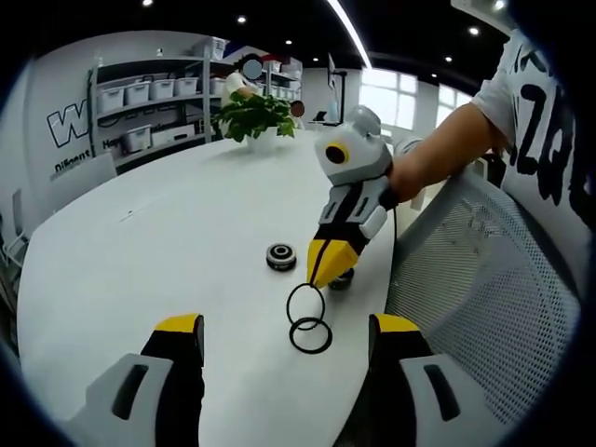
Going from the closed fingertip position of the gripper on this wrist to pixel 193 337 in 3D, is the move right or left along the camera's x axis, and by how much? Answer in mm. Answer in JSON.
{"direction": "left", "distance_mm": 53}

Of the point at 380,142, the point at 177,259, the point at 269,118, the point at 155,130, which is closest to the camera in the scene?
the point at 380,142

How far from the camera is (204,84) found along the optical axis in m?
1.790

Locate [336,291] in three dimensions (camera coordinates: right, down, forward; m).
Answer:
(0.055, 0.085, 0.243)

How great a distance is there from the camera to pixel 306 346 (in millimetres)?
179

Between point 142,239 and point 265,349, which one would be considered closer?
point 265,349

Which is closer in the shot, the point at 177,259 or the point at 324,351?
the point at 324,351

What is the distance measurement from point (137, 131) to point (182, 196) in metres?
2.007

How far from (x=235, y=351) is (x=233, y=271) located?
11.9 cm

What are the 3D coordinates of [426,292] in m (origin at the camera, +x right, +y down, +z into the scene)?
(0.177, 0.088, 0.209)

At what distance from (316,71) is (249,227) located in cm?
586.6

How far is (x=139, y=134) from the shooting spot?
4.958ft

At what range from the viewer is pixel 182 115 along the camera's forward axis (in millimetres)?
2237

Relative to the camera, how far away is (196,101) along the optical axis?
86.79 inches

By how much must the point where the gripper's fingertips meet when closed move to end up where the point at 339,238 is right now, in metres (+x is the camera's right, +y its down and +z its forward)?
(0.039, -0.047, 0.067)

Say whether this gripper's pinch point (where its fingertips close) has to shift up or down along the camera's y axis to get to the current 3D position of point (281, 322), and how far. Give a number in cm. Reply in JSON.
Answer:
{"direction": "down", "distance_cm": 4.9}

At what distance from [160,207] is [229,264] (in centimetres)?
30.1

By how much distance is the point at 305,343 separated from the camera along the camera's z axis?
0.182 meters

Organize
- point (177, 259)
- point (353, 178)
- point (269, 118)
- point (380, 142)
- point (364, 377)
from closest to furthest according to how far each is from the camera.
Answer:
point (364, 377) → point (380, 142) → point (353, 178) → point (177, 259) → point (269, 118)

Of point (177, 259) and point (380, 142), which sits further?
point (177, 259)

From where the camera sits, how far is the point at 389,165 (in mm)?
199

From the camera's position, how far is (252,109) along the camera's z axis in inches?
27.63

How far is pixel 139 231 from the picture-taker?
0.326 m

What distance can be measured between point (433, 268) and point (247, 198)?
0.406 m

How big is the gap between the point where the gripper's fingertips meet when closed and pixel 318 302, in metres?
0.121

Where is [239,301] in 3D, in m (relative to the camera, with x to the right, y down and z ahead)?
(-0.067, 0.091, 0.223)

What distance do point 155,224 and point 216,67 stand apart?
9.921 ft
